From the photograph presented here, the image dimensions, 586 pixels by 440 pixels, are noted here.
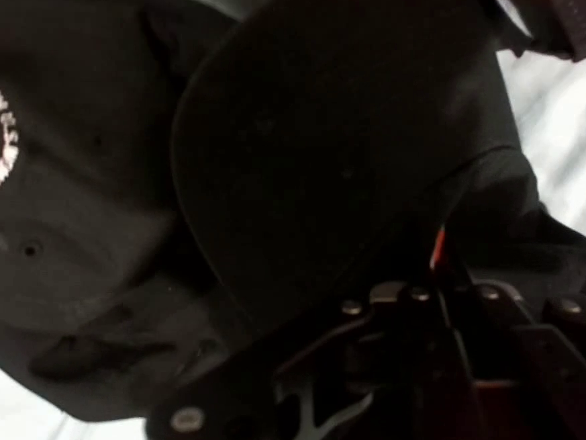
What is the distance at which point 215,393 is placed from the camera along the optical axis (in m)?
0.093

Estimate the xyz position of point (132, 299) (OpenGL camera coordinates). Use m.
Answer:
(-0.071, -0.036, -0.227)

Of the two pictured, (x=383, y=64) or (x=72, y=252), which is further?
(x=72, y=252)

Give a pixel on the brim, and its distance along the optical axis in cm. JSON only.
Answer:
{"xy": [324, 140], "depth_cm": 15.6}

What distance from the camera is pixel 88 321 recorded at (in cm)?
22.7

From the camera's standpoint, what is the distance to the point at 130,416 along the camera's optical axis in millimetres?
256

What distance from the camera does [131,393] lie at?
25.2 centimetres

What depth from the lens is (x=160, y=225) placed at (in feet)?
0.692

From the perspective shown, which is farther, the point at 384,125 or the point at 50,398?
the point at 50,398

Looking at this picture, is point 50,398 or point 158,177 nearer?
point 158,177

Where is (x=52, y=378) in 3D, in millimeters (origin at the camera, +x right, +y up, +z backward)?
(-115, -76, -248)

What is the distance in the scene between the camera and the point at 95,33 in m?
0.180

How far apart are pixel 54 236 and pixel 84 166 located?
0.111 feet

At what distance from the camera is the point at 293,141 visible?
0.157 m

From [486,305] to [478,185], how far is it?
51 millimetres

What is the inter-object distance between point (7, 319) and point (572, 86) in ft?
0.877

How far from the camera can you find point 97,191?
8.06 inches

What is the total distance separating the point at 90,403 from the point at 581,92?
275mm
